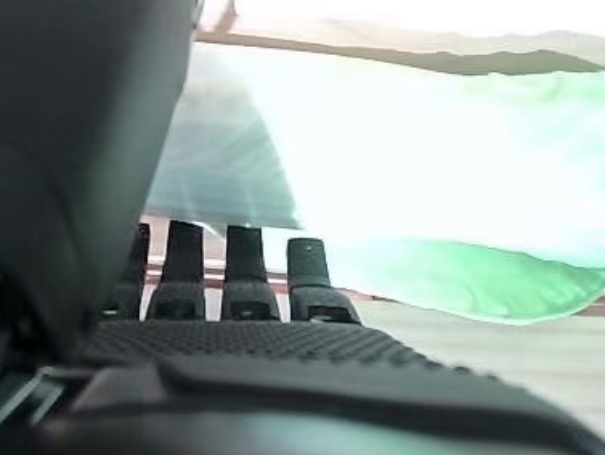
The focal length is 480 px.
3D distance between the cabbage at 487,166 and point 527,356: 110 mm
distance from camera to the cabbage at 487,166: 179 mm
depth of point 584,356: 254 mm
distance camera to point 527,356: 248 mm
excess range of point 533,356 relative to point 567,34: 34 mm
